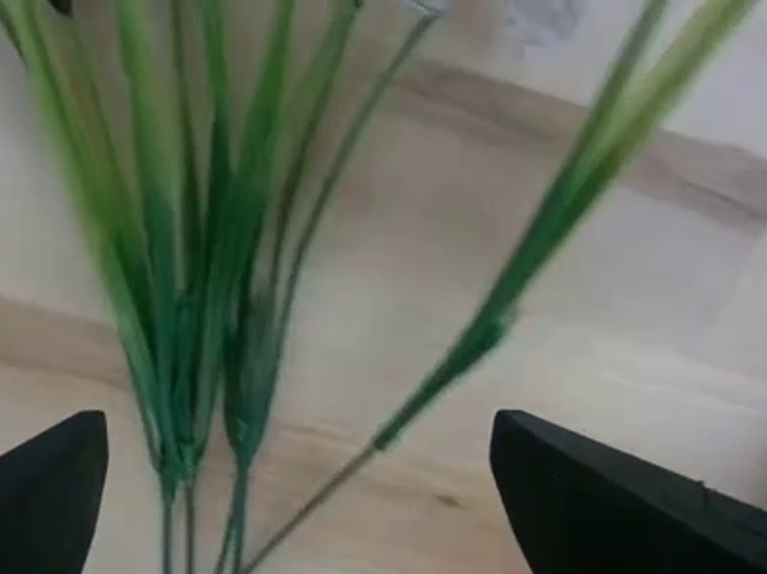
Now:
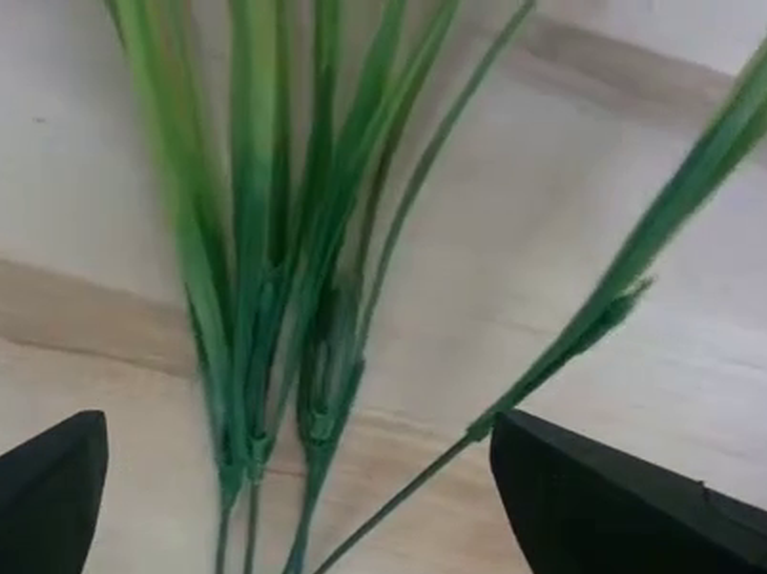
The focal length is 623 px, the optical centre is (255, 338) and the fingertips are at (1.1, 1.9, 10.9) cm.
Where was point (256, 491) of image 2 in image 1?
[191, 489]
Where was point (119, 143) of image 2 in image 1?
[48, 182]
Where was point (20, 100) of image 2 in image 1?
out of view
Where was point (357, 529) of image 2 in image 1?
[287, 523]
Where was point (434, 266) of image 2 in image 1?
[340, 288]
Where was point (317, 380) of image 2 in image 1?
[239, 391]
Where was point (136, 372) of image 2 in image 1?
[81, 384]
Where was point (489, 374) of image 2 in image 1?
[397, 386]
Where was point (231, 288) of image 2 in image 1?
[153, 311]
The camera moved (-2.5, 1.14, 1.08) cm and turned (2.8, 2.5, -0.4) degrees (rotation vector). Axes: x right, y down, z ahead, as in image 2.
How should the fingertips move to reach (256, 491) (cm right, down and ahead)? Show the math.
Same point in image 1: (191, 489)
Lens distortion: small
With the camera's turn undone = (191, 489) rotated by (-2.8, -2.5, 0.4) degrees = (161, 522)
Disparity in x = 161 - 256 = -95 px
Pixels from centre = 161 - 255 = -94 px
Depth = (focal length · move right - pixels from centre · move ahead) / disparity = (623 · (-2.5) - (-94) · 1.08) / (-95) = (-1557.5 - (-101.52)) / (-95) = -1455.98 / (-95) = 15.3 cm
Right of the camera = (x - centre x) · depth / focal length = (256 - 255) · 15.3 / 623 = 0.0 cm
Down from the camera = (y - centre y) · depth / focal length = (491 - 338) · 15.3 / 623 = 3.8 cm
Offset = (right, down, depth) - fingertips = (0.0, 3.8, 15.3) - (1.1, 1.9, 10.9) = (-1.1, 1.9, 4.4) cm
Between the fingers? no
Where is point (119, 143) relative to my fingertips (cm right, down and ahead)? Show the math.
Same point in image 1: (48, 182)
Lens distortion: small
With the camera's turn undone = (48, 182) rotated by (-2.8, -2.5, 0.4) degrees = (21, 210)
Disparity in x = 21 - 119 = -98 px
Pixels from centre = 21 - 255 = -234 px
Depth = (focal length · move right - pixels from centre · move ahead) / disparity = (623 · (-2.5) - (-234) · 1.08) / (-98) = (-1557.5 - (-252.72)) / (-98) = -1304.78 / (-98) = 13.3 cm
Right of the camera = (x - centre x) · depth / focal length = (119 - 255) · 13.3 / 623 = -2.9 cm
Down from the camera = (y - centre y) · depth / focal length = (143 - 338) · 13.3 / 623 = -4.2 cm
Offset = (right, down, depth) - fingertips = (-2.9, -4.2, 13.3) - (1.1, 1.9, 10.9) = (-4.0, -6.1, 2.4) cm
Between the fingers? no
